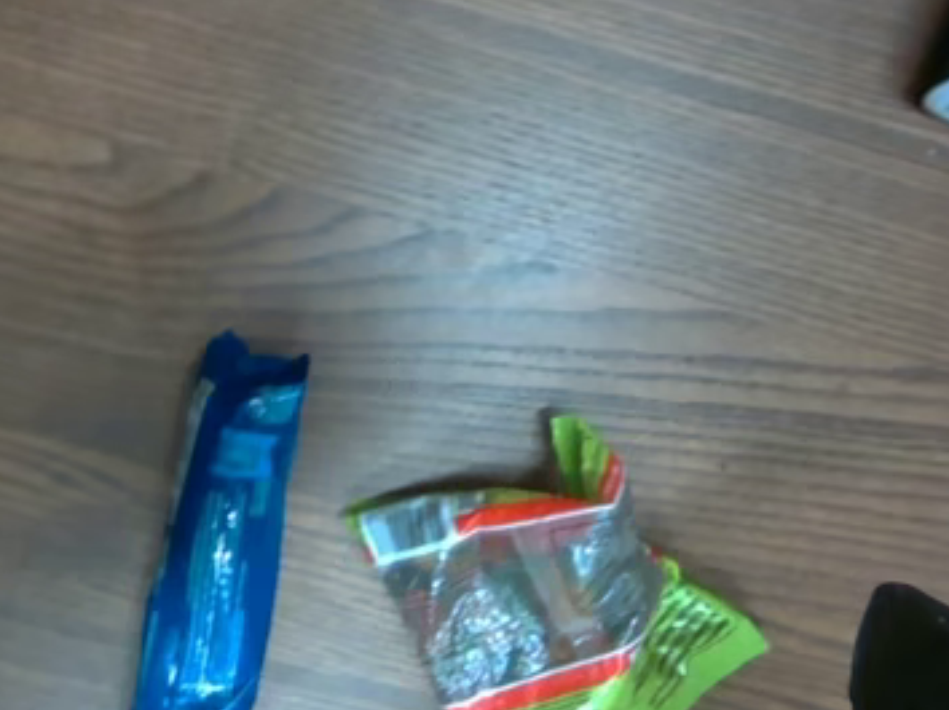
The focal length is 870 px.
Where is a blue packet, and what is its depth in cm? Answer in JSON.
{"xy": [213, 590], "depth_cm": 32.4}
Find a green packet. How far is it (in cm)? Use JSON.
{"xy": [577, 644], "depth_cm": 33.0}
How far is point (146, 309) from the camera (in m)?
0.355
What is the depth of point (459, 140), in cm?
36.0
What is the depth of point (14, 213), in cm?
34.9
